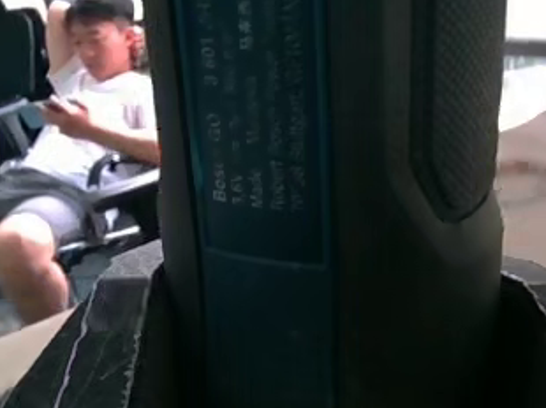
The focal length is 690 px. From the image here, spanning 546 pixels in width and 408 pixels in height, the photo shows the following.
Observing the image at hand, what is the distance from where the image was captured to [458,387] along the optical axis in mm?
74

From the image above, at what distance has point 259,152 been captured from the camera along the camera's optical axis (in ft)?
0.20

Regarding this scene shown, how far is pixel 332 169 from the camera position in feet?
0.20

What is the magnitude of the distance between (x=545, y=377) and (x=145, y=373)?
0.04 metres

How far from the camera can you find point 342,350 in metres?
0.07

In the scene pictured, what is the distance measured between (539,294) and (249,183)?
0.03 metres

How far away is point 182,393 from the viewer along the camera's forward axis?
3.18 inches

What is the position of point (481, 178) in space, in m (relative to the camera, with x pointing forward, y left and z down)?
(0.066, -0.020, -0.003)

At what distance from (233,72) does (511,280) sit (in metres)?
0.04

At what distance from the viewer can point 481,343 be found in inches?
2.94

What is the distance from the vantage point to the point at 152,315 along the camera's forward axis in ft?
0.24

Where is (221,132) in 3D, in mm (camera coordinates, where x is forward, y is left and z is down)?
(63, 5, -7)

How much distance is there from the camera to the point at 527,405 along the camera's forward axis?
0.07 meters

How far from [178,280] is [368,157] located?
0.03 metres

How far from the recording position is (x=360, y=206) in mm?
62

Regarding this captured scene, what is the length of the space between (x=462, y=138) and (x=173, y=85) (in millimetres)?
27

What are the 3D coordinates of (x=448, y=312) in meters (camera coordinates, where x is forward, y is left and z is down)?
(0.068, -0.017, 0.011)
